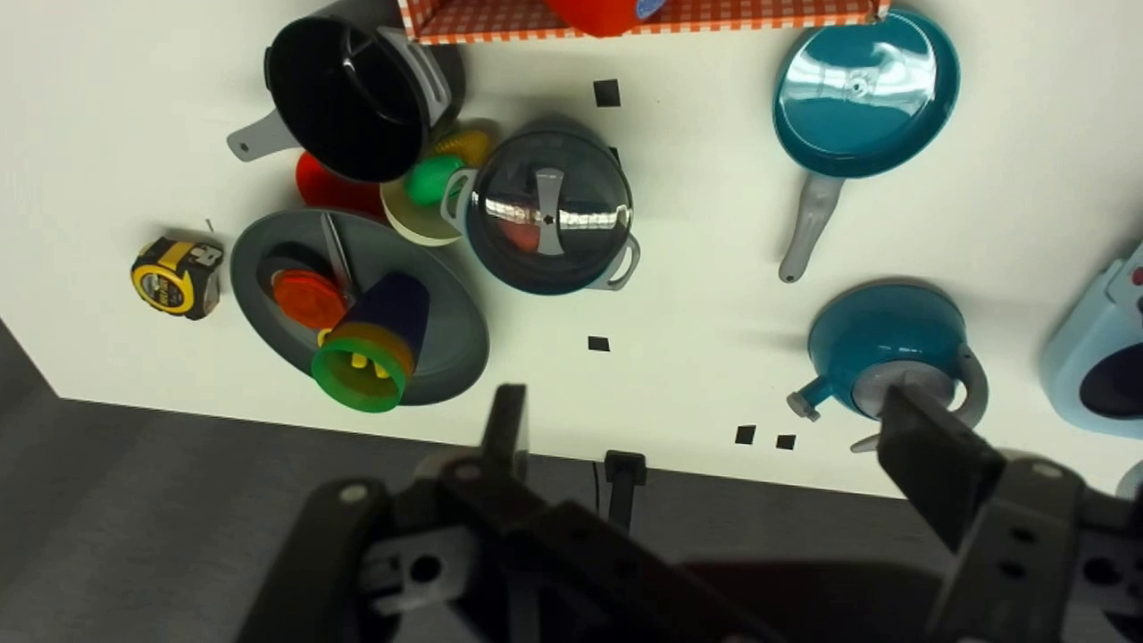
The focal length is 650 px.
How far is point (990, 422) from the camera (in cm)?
63.1
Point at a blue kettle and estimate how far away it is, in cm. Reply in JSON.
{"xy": [887, 333], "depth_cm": 52.6}
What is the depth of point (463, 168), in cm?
46.1
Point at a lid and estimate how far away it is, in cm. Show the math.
Pixel: (549, 211)
Edges: (474, 192), (628, 233)
Apparent size = sqrt((628 - 474)^2 + (233 - 192)^2) = 159 px
Physical size ≈ 11.1 cm
Depth = focal length * physical size / apparent size = 650 * 11.1 / 159 = 45.4 cm
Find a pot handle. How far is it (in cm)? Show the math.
Pixel: (823, 186)
Edges: (791, 282), (826, 175)
Apparent size = sqrt((826 - 791)^2 + (282 - 175)^2) = 113 px
Physical size ≈ 9.2 cm
Depth = focal length * physical size / apparent size = 650 * 9.2 / 113 = 52.9 cm
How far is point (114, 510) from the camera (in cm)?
125.3
